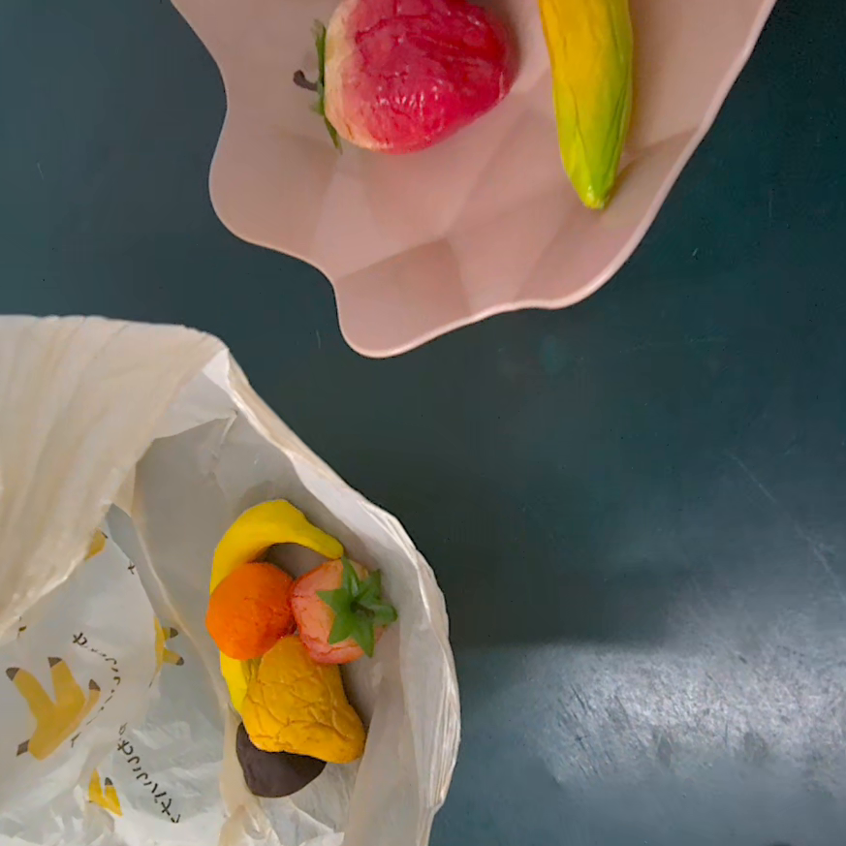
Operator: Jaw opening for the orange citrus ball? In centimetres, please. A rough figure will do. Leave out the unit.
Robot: 6
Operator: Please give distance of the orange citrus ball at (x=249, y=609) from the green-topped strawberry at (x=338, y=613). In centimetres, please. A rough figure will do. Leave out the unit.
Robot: 8
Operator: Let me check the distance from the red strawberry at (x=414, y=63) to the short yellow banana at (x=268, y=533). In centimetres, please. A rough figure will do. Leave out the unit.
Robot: 25
